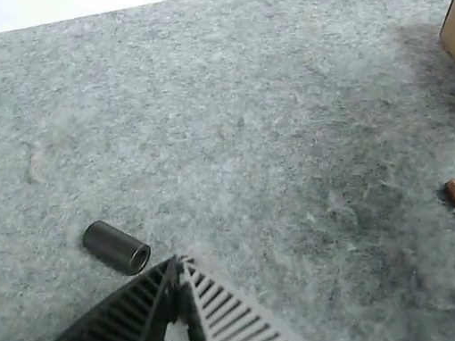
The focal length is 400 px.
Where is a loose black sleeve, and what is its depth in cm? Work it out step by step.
Position in the image: (117, 248)
Edge pixels: (85, 232), (145, 265)
Span in pixels = sqrt((145 - 85)^2 + (265 - 232)^2) = 68 px
Actual span: about 3.8 cm
Distance = focal length * actual span / span in pixels = 400 * 3.8 / 68 = 22.4 cm
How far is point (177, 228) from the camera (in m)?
0.228
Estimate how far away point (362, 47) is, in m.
0.314
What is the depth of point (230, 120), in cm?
28.0
